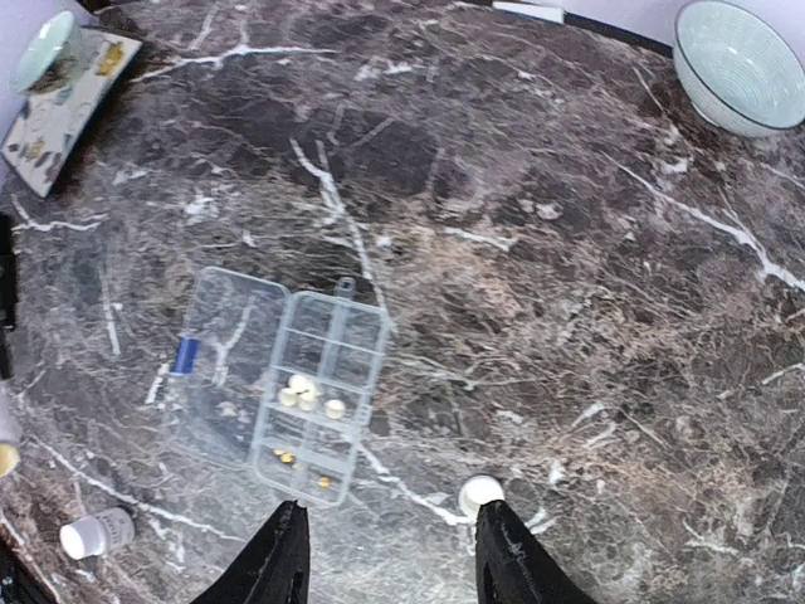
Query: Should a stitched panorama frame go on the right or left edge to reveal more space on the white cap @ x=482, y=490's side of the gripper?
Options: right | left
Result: right
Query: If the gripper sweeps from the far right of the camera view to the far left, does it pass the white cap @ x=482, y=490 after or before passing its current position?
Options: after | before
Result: before
